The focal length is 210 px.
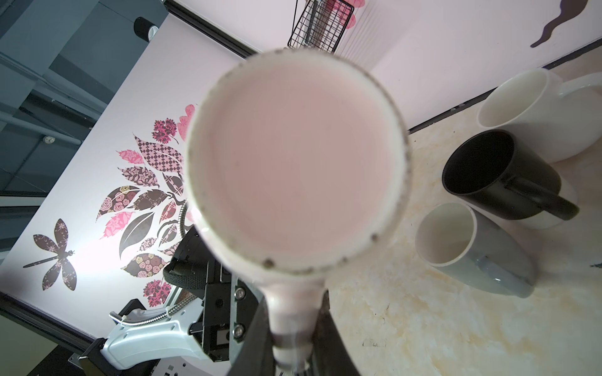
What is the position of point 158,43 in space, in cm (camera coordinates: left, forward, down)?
(48.1, 75.8, -45.6)

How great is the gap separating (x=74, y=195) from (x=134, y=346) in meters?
0.63

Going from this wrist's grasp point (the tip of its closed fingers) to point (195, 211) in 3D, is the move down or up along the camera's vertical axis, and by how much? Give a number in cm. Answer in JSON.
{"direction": "up", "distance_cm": 4.2}

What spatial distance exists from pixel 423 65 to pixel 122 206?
3.157 feet

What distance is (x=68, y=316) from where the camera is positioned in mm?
655

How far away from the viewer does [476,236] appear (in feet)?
0.72

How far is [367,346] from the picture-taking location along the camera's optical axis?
41.6cm

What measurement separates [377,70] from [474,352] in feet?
1.92

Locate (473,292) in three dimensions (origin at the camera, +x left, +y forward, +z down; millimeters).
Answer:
(-249, 289, 146)

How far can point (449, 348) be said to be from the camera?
11.15 inches

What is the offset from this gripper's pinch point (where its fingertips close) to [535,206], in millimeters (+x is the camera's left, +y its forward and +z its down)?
(-263, 132, -22)

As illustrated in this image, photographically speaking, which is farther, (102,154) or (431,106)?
(102,154)

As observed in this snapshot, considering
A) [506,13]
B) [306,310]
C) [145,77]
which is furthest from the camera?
[145,77]

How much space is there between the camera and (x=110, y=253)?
2.245ft

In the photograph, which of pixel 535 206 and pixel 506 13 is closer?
pixel 535 206

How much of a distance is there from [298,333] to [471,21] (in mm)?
558

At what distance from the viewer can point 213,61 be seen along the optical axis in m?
0.78

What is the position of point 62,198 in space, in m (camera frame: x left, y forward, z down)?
(0.744, 0.681, 0.061)

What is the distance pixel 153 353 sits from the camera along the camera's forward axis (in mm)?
311

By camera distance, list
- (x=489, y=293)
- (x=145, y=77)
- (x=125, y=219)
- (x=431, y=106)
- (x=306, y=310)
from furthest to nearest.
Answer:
(x=145, y=77) → (x=125, y=219) → (x=431, y=106) → (x=489, y=293) → (x=306, y=310)

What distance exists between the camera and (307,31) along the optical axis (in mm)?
560

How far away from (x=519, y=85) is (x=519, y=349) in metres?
0.30

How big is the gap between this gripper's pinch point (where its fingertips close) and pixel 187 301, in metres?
0.27

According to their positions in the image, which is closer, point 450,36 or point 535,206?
point 535,206

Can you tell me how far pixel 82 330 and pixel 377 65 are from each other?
1.15m

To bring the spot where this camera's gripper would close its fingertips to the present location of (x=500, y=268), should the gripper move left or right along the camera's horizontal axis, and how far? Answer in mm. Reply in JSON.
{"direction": "right", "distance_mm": 220}

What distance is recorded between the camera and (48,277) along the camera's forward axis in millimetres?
658
